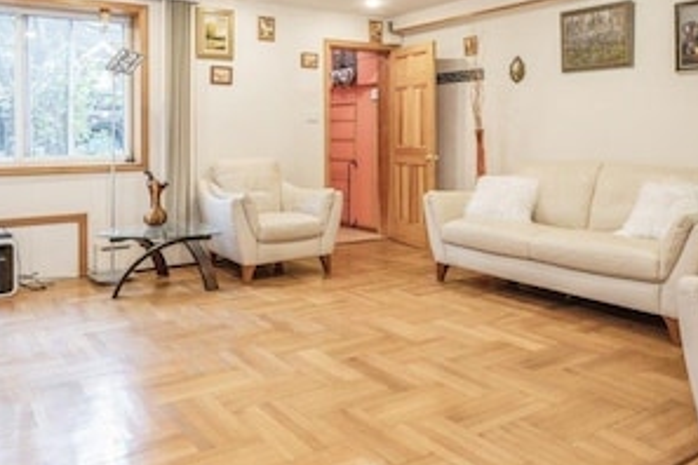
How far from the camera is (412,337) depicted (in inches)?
137

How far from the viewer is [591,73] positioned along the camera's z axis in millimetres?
4620

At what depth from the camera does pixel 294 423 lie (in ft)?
8.11

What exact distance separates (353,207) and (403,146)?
1323 mm

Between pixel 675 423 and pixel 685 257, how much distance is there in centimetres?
121

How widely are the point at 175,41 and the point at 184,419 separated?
3388 millimetres

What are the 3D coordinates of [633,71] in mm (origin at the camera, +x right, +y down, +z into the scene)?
(2013, -1160, 4365)

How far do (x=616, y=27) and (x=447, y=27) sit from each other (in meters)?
1.73

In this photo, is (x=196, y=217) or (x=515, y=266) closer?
(x=515, y=266)

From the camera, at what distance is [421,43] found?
18.9 feet

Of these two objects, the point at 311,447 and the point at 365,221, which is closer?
the point at 311,447

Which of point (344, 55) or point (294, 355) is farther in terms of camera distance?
point (344, 55)

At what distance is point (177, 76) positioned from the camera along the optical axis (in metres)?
4.92

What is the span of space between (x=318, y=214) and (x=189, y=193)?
1146mm

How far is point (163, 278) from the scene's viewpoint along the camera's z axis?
4.77 metres

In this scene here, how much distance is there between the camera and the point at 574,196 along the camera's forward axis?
449cm

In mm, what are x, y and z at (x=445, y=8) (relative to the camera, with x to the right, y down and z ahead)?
(903, -2124, 5644)

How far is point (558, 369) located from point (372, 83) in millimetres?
4303

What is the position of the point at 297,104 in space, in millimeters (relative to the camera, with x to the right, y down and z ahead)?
(-491, -1227, 5748)

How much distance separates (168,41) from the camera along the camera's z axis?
16.0ft

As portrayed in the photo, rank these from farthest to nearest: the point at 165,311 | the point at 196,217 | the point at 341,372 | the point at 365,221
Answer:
the point at 365,221 > the point at 196,217 > the point at 165,311 > the point at 341,372

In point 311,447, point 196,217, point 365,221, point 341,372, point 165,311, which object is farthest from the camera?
point 365,221

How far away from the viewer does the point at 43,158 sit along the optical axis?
4684 mm
